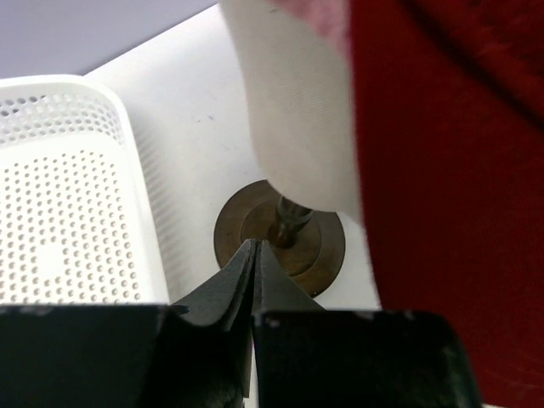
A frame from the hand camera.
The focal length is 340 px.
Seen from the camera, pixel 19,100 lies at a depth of 0.363 m.
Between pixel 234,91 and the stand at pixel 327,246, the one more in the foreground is the stand at pixel 327,246.
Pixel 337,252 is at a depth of 0.385 m.
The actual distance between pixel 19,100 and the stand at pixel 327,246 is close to 0.379 m.
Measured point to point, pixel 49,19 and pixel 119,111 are 0.164 m apart.
